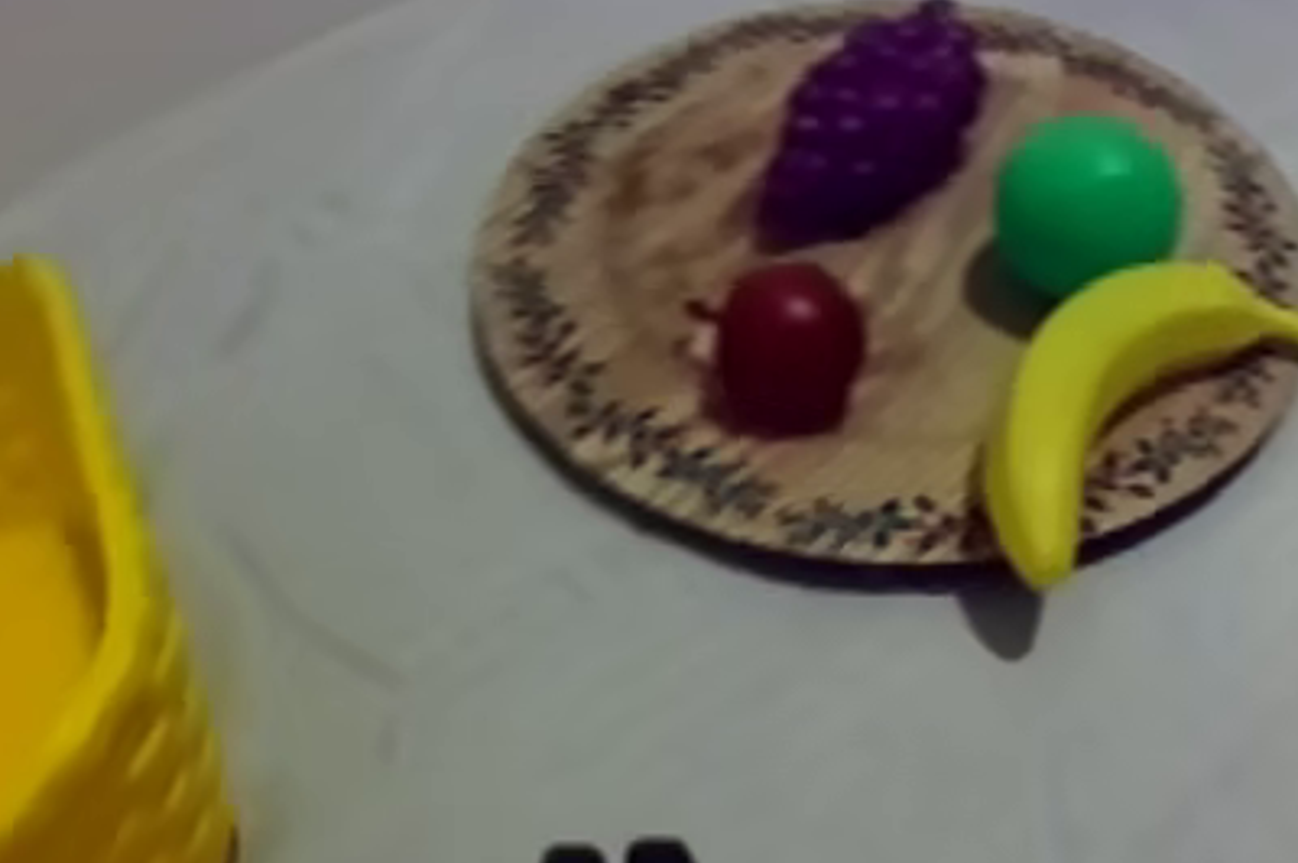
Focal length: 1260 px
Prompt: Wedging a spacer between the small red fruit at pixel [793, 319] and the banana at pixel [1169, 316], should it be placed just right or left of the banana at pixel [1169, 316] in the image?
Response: left

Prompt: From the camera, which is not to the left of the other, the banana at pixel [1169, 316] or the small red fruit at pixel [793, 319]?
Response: the banana

